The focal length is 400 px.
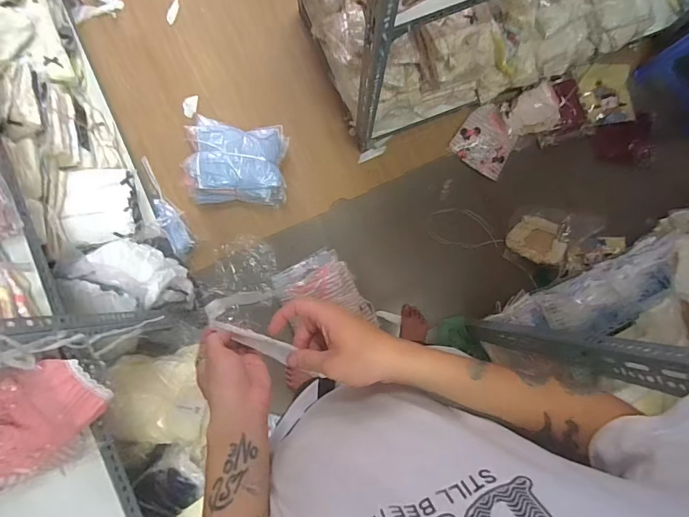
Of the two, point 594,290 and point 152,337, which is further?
point 152,337

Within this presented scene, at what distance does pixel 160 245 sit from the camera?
127.4 centimetres

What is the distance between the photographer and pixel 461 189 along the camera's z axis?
1508mm

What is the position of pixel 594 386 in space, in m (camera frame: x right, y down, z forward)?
(0.458, 0.234, 0.703)

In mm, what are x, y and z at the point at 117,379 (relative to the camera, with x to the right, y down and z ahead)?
(-555, 298, 1043)

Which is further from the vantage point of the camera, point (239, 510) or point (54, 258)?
point (54, 258)

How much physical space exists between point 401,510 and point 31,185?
1249 mm

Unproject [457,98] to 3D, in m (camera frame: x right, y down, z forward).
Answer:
(0.434, -0.606, 1.501)

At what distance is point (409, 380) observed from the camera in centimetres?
38.4

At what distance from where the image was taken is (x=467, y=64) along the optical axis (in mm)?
1274

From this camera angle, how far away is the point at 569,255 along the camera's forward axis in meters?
1.460

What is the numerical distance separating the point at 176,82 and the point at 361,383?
1640 millimetres

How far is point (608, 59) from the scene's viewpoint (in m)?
1.514

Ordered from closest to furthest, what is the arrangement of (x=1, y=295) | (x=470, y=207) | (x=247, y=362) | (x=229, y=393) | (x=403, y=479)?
1. (x=403, y=479)
2. (x=229, y=393)
3. (x=247, y=362)
4. (x=1, y=295)
5. (x=470, y=207)

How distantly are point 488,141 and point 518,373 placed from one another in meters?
1.335

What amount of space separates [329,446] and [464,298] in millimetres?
1275

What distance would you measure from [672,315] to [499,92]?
1101mm

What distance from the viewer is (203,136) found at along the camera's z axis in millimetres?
1411

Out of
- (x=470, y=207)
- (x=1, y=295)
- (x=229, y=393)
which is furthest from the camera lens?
(x=470, y=207)

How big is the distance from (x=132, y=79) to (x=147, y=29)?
219 mm

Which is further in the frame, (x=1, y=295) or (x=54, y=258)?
(x=54, y=258)

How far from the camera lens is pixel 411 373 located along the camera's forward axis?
378mm

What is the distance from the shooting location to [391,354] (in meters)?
0.381
